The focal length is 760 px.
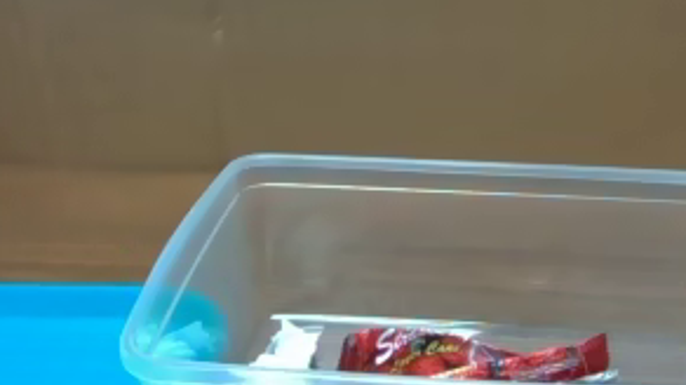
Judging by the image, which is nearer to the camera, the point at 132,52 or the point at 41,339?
the point at 41,339

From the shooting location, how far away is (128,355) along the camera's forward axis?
0.260 m

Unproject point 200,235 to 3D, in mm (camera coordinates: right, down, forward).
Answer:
(-62, 20, 347)

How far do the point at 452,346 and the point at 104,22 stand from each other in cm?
39.6

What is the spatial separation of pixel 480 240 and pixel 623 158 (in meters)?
0.254

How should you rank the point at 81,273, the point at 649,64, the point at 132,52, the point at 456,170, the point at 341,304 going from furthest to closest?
1. the point at 132,52
2. the point at 649,64
3. the point at 81,273
4. the point at 341,304
5. the point at 456,170

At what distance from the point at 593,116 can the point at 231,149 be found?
29.8 cm

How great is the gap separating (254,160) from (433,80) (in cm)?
23.5

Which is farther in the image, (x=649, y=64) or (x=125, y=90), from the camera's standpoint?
(x=125, y=90)

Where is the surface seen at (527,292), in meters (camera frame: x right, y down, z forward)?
(0.106, 0.057, 0.427)

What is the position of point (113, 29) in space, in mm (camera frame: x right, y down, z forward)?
(-177, -127, 613)

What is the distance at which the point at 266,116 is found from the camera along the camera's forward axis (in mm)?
631

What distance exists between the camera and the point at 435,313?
17.28 inches

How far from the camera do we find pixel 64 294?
1.497ft

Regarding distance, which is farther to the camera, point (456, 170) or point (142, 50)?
point (142, 50)

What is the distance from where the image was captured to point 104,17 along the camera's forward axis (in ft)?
1.998

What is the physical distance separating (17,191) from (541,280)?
16.57 inches

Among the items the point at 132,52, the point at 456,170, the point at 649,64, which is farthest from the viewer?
the point at 132,52

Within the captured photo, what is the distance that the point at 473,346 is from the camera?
0.379 meters

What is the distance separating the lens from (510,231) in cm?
41.5

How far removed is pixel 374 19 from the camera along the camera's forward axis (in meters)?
0.586

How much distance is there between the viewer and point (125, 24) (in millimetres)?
610

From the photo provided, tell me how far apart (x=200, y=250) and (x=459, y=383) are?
146 millimetres
